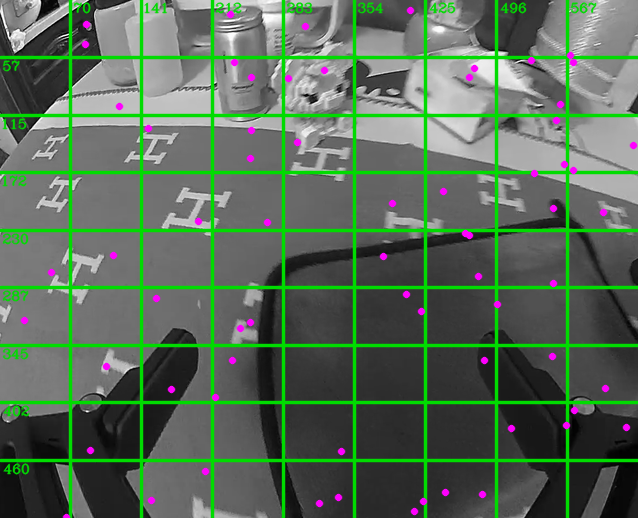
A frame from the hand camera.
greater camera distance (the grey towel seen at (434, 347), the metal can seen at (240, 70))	metal can
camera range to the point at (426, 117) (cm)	33.1
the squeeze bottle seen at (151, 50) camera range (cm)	29.7
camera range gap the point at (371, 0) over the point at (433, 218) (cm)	19.9
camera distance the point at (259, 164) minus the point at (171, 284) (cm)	6.1
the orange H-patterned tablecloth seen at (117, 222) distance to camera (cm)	24.8
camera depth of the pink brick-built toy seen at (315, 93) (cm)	25.9
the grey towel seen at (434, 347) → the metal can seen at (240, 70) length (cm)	27.9
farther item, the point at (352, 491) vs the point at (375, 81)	point at (375, 81)
